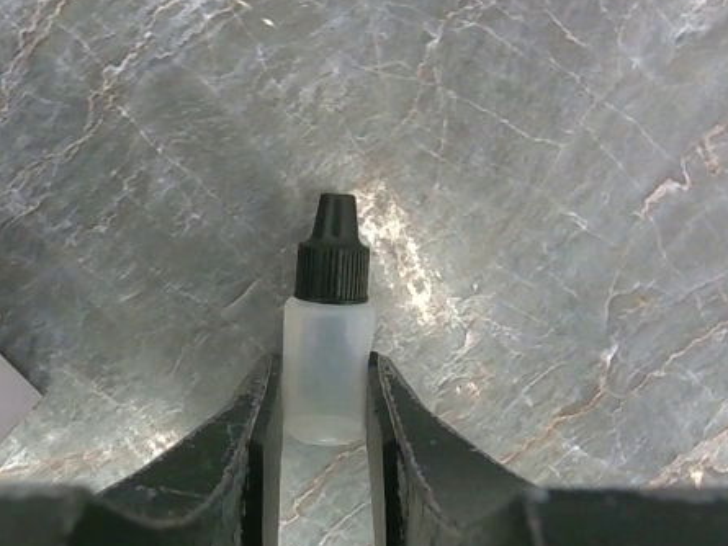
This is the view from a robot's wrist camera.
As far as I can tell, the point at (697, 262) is 16.8 centimetres from the camera.
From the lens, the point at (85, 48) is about 13.7 centimetres away.
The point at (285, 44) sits 14.4 centimetres from the camera.
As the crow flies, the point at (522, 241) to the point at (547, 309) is 1.9 centimetres.
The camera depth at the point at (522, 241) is 15.9 centimetres.
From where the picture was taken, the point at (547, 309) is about 16.3 centimetres away.
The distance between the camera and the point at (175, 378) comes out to 15.1 centimetres.
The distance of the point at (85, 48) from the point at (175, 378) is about 7.7 centimetres.
